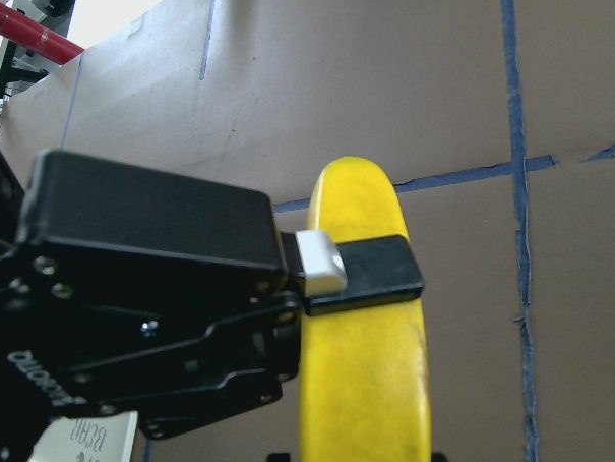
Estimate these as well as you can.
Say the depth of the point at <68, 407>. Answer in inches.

6.0 in

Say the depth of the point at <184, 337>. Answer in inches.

5.2 in

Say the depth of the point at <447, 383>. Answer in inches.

13.3 in

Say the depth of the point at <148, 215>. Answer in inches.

4.3 in

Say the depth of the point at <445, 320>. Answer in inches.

13.7 in

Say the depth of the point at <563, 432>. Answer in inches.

11.3 in

